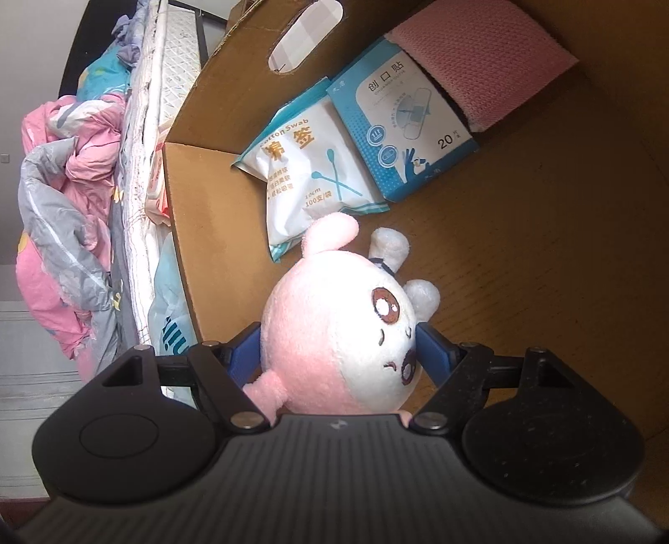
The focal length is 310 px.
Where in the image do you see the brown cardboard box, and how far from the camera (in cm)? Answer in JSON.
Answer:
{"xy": [544, 251], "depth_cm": 15.3}

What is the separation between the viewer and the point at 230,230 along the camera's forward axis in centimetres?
23.1

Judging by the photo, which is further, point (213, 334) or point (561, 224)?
point (213, 334)

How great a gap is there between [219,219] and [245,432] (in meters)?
0.20

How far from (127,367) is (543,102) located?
0.24 meters

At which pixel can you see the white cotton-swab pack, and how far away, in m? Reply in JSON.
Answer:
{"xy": [310, 175], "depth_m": 0.230}

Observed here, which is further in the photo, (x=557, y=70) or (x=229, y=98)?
(x=229, y=98)

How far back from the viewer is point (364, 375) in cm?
10.9

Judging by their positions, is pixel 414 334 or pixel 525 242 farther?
pixel 525 242

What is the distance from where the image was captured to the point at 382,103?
0.650 feet

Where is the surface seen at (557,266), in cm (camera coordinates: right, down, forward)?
(12.5, 0.7, 14.7)

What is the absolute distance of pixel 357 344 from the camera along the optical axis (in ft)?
0.37

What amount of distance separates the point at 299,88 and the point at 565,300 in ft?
0.85

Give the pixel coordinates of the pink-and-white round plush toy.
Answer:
(335, 334)

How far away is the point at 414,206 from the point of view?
206 mm

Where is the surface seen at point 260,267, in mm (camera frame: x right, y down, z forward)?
(-60, 10, 234)

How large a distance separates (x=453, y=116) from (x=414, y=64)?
0.05 metres

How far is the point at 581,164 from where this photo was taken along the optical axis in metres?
0.14

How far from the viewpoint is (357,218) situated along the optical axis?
8.85 inches

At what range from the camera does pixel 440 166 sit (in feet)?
0.59
